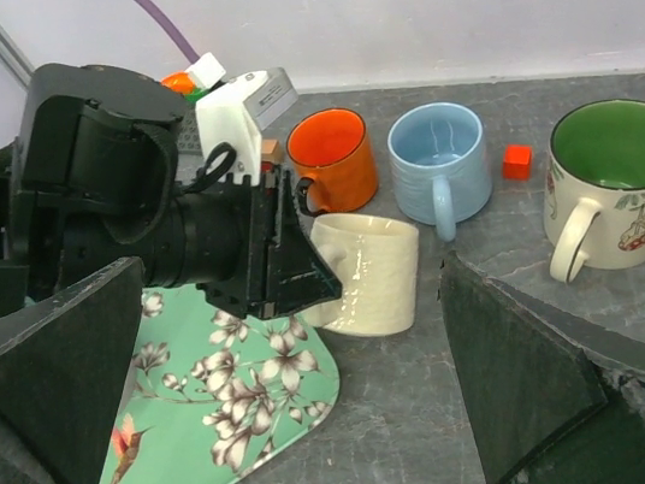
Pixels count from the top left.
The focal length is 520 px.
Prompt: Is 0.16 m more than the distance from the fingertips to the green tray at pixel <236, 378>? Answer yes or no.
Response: No.

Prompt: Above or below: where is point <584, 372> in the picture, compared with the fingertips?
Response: Below.

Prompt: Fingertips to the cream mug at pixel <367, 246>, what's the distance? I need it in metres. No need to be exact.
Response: 0.27 m.

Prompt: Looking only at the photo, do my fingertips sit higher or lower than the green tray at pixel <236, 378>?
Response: Higher.

